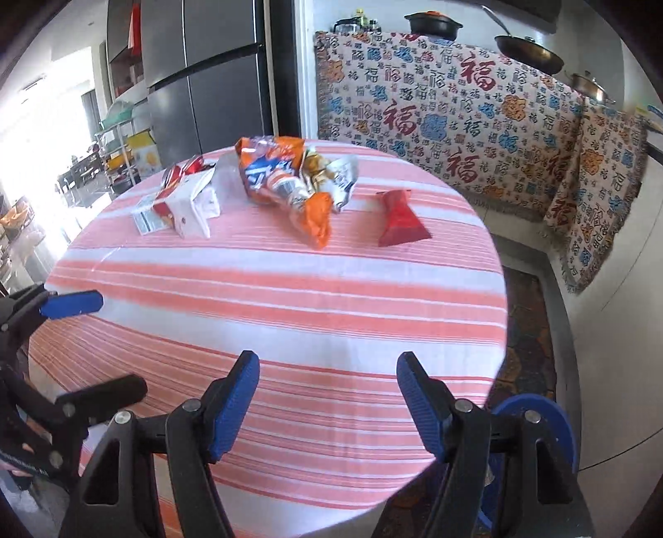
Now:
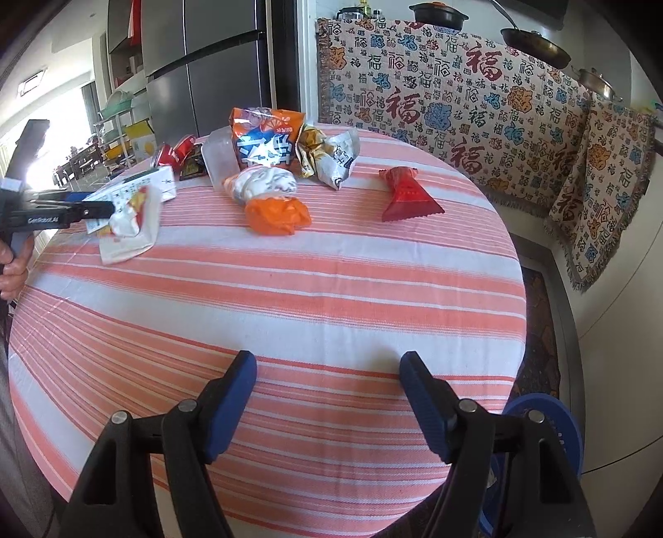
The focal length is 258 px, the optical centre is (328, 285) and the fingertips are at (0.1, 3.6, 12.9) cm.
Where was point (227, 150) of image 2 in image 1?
[235, 178]
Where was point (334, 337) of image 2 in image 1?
[334, 345]
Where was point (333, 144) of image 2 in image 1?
[334, 170]
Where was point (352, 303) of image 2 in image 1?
[351, 317]
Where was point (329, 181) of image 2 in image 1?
[331, 205]
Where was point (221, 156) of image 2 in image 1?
[230, 183]
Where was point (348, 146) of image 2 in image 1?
[347, 170]
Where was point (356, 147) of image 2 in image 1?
[355, 171]
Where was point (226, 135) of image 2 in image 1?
[233, 163]
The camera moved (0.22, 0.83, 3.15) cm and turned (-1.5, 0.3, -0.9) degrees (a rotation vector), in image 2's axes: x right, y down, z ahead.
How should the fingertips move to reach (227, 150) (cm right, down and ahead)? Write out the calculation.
In image 1: (235, 178)
Lens distortion: too large to triangulate
Estimated depth: about 22.7 cm
Right of the camera: about -10.5 cm
Down from the camera: about -14.1 cm
Offset = (right, down, depth) - fingertips = (-10.5, -14.1, 22.7) - (0.1, 3.6, 12.9) = (-10.6, -17.7, 9.8) cm
Between the fingers? no
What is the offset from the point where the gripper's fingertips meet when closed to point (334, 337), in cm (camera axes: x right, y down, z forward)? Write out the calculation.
In image 1: (334, 345)
Lens distortion: small
Without the rotation = (334, 345) rotated by (1.5, -0.3, 0.9) degrees = (332, 338)
Shift in x = 332 - 334 = -2 px, too small to triangulate
Estimated depth: about 14.0 cm
Right of the camera = (x - centre x) * depth / focal length = (334 - 328) * 14.0 / 258 = 0.3 cm
Down from the camera = (y - centre y) * depth / focal length = (337 - 285) * 14.0 / 258 = 2.8 cm
Offset = (right, down, depth) - fingertips = (0.3, 2.8, 14.0) - (0.1, 3.6, 12.9) = (0.2, -0.8, 1.1) cm
Between the fingers? maybe
